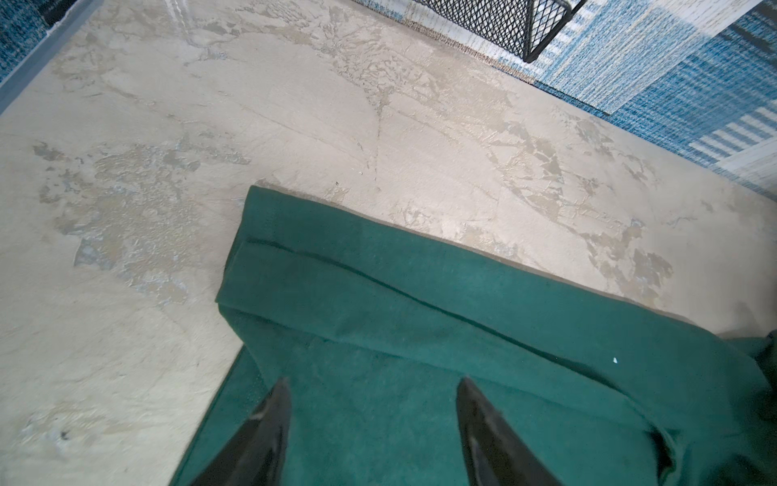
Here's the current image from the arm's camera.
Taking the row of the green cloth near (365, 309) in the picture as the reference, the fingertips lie below it.
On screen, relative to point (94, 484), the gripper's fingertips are higher.
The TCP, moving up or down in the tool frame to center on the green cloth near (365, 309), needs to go 0.05m down.
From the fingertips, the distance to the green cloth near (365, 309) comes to 0.11m.
